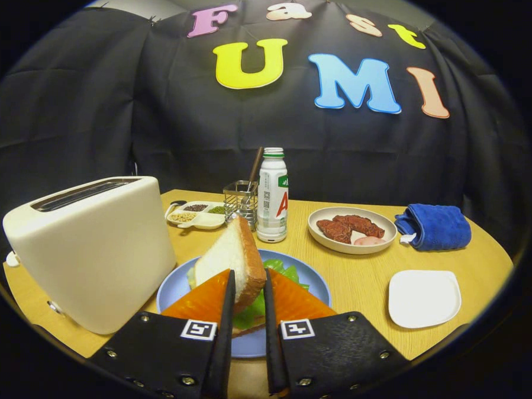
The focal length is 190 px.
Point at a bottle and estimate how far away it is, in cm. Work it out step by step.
Position in the image: (272, 194)
Edge pixels: (258, 194), (287, 195)
Span in the image = √((287 - 258)² + (195 - 194)²) = 29 px
Physical span ≈ 5.5 cm
Depth = focal length · physical span / span in the image = 190 · 5.5 / 29 = 36.0 cm
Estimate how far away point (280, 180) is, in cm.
34.4
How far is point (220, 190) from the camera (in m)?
0.748
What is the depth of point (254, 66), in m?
0.591
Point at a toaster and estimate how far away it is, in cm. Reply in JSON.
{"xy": [96, 246], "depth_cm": 12.3}
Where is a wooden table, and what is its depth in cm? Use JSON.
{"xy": [366, 276], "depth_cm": 24.0}
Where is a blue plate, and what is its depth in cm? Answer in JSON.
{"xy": [309, 282], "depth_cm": 22.1}
